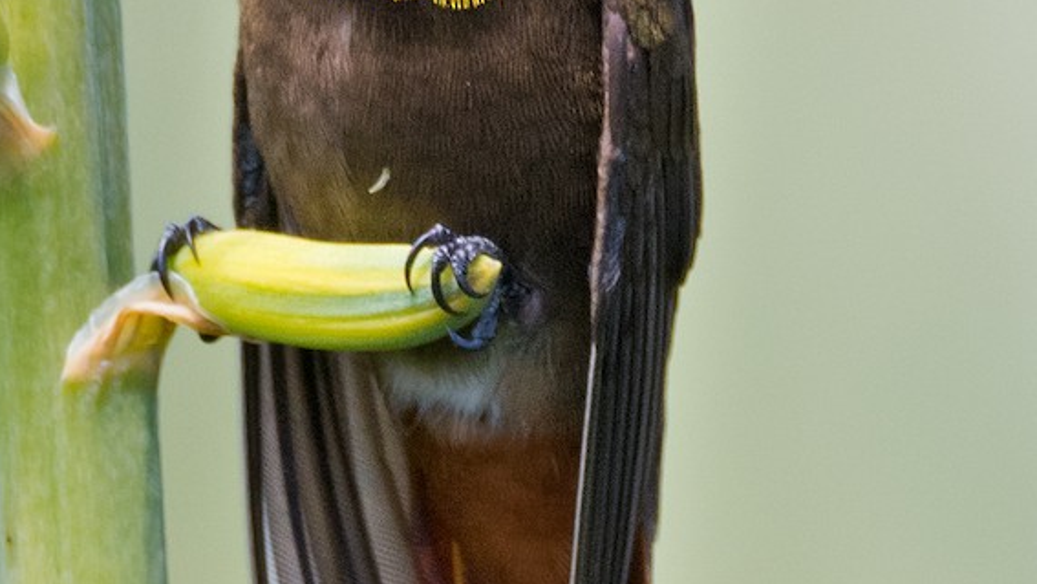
What is the real-world size of the pale green bud located at (284, 299) at its longest? Measure in cm.
Answer: 1.8 centimetres.
Which is at a greater distance from the camera, the hummingbird located at (507, 147) or the pale green bud located at (284, 299)?
Answer: The hummingbird.
How far apart are the pale green bud located at (284, 299) and the hummingbird located at (507, 147) in real space, point to point? Measure in cm.
Answer: 6.4 centimetres.
